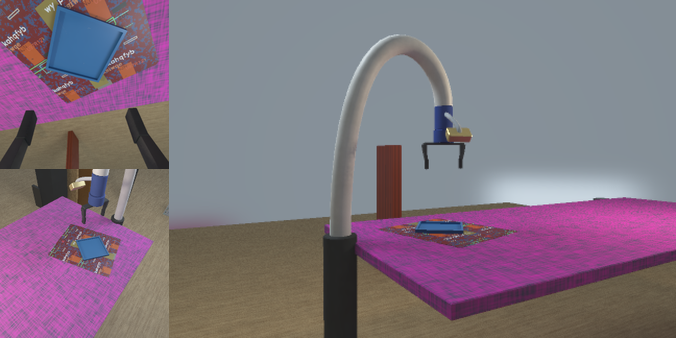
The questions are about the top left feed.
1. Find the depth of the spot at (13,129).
I'd estimate 1816 millimetres.
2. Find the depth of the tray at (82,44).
I'd estimate 292 millimetres.
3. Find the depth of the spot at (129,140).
I'd estimate 2124 millimetres.
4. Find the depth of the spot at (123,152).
I'd estimate 2447 millimetres.
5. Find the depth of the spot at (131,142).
I'd estimate 2178 millimetres.
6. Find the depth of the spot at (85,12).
I'd estimate 252 millimetres.
